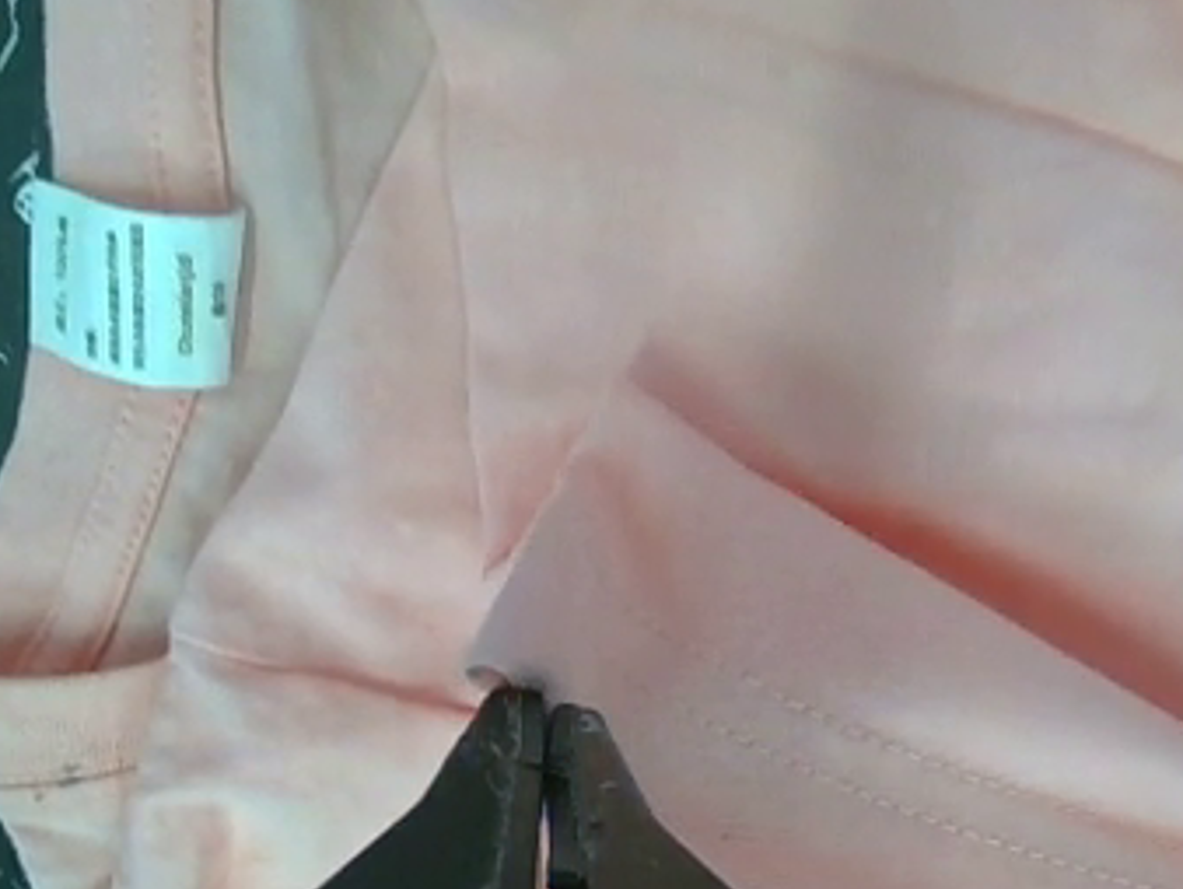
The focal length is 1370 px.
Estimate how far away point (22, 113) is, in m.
0.193
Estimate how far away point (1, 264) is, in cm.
20.3
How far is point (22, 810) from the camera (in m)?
0.223
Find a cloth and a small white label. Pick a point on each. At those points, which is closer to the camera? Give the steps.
Cloth: pixel (964, 288), depth ≈ 16.5 cm
Small white label: pixel (131, 288), depth ≈ 18.7 cm
Depths: 16.5 < 18.7
Answer: cloth
